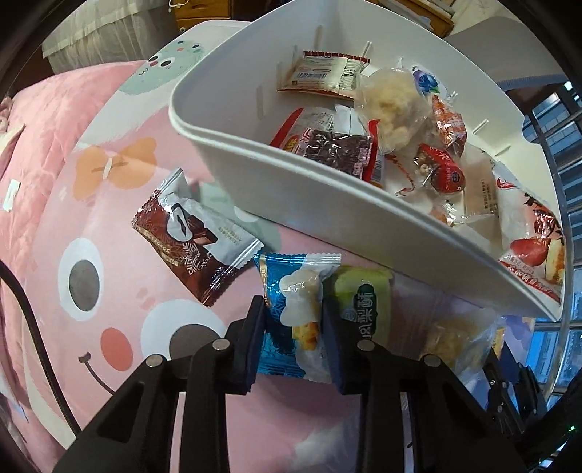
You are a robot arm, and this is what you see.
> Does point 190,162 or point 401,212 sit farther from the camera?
point 190,162
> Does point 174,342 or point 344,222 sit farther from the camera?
point 174,342
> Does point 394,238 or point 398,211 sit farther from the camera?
point 394,238
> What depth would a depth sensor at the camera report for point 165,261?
12.1cm
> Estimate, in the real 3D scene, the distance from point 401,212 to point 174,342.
14.7cm
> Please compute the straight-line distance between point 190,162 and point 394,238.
14.6cm
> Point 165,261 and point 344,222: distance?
10.4cm
